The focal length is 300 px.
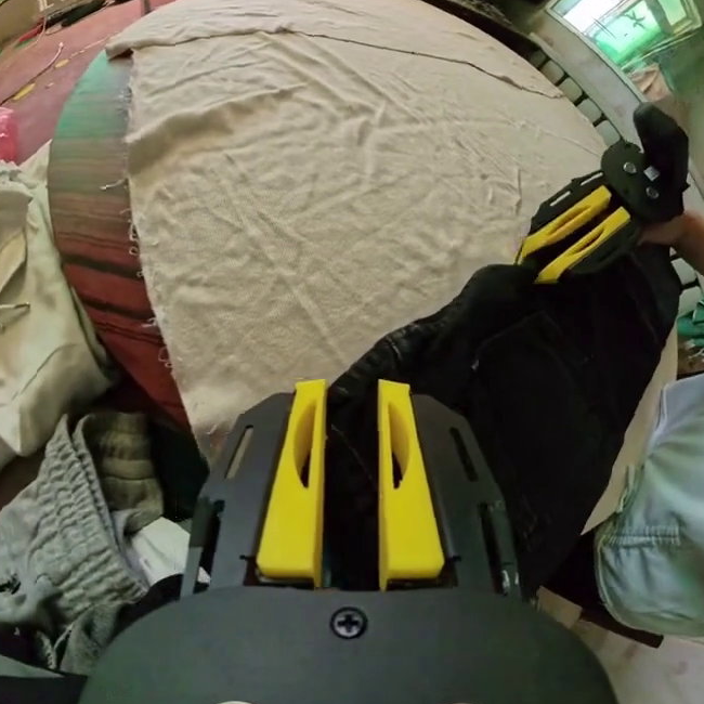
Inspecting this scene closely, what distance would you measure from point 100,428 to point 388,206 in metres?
0.352

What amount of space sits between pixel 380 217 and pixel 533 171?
0.378 metres

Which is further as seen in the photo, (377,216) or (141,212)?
(377,216)

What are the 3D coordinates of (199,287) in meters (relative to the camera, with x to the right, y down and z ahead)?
(-0.120, -0.053, 0.224)

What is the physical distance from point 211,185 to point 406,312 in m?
0.217

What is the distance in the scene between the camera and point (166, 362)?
20.5cm

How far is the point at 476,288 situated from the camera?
249 millimetres

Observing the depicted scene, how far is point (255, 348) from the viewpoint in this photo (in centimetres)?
22.8

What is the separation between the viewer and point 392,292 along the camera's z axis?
0.912 feet

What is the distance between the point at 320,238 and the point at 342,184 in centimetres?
7.5

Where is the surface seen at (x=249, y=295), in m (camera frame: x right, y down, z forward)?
(-0.081, -0.047, 0.235)

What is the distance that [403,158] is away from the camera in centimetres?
32.9

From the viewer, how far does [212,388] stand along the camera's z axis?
0.210 metres

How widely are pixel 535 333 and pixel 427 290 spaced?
0.402 feet

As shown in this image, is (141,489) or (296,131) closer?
(141,489)

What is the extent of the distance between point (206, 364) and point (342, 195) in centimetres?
20.5

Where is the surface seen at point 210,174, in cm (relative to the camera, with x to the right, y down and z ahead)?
(-13.2, -17.1, 24.8)

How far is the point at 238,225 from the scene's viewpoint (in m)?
0.246

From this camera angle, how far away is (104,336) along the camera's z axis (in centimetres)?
19.4

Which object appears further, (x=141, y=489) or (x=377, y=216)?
(x=377, y=216)

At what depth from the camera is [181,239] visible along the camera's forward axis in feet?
0.745
